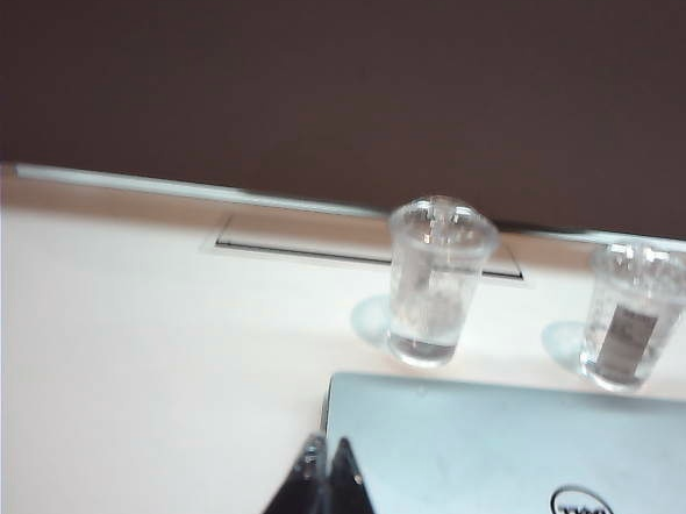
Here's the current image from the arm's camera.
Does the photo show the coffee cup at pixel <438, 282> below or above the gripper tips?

above

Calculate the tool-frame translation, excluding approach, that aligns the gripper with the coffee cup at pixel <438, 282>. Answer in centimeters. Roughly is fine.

right: 5 cm, down: 15 cm

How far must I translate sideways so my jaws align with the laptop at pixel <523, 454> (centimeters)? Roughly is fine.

right: 11 cm

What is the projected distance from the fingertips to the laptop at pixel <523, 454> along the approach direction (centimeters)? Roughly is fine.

around 19 cm

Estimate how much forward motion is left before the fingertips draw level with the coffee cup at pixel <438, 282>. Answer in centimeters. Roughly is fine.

around 29 cm

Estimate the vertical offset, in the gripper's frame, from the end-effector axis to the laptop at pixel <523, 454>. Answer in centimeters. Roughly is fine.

down: 22 cm

